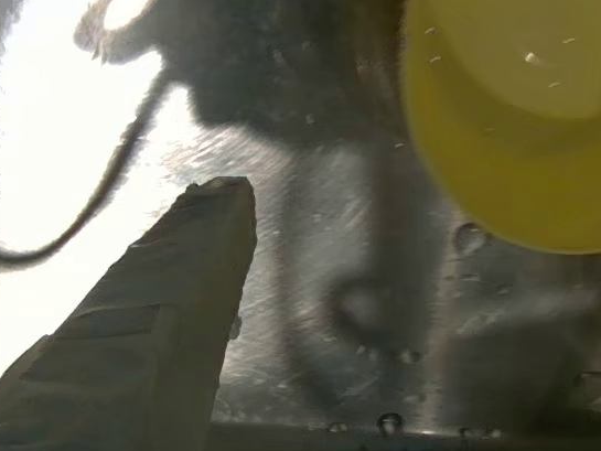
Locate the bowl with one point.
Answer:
(596,66)

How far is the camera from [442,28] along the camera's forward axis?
0.723ft

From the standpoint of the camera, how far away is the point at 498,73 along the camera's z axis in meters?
0.23

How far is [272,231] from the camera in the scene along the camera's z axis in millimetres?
251

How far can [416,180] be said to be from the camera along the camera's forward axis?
0.804 feet
